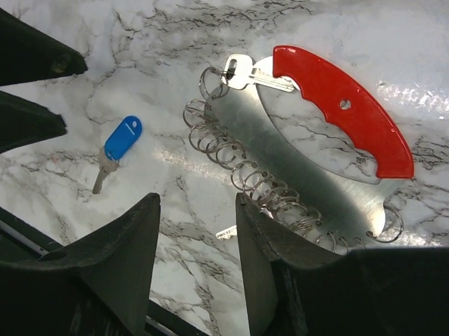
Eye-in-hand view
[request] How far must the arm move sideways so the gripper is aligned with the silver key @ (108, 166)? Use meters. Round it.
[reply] 0.09 m left
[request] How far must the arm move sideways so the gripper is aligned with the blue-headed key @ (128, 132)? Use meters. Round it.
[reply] 0.06 m left
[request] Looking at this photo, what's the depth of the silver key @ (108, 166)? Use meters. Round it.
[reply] 0.28 m
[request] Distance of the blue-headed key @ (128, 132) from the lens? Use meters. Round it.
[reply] 0.26 m
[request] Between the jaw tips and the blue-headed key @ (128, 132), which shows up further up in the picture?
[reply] the blue-headed key @ (128, 132)
